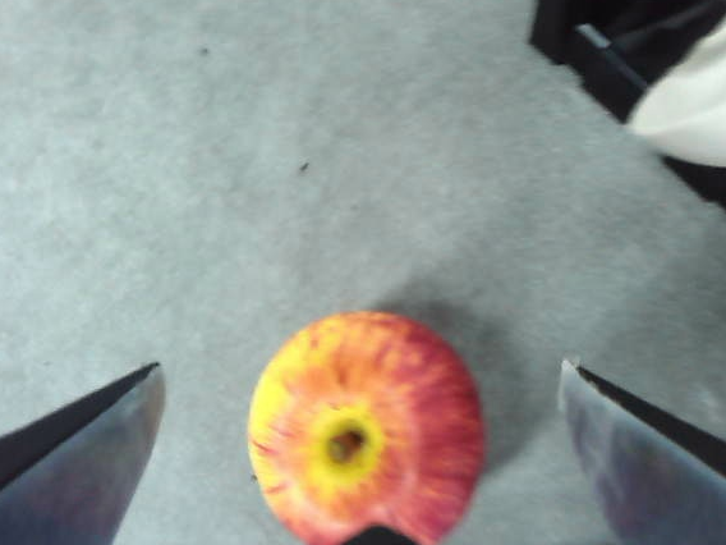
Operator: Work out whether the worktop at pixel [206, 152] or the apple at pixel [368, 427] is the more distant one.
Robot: The worktop
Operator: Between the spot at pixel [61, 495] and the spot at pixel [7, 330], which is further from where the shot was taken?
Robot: The spot at pixel [7, 330]
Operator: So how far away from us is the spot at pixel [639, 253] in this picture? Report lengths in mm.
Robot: Roughly 204 millimetres
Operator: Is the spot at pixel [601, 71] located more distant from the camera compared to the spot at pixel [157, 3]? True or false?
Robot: False
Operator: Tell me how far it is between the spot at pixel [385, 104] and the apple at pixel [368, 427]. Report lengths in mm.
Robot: Roughly 131 millimetres
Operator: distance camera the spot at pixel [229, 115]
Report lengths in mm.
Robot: Roughly 238 millimetres
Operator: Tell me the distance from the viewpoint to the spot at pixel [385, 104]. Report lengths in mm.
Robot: Roughly 228 millimetres
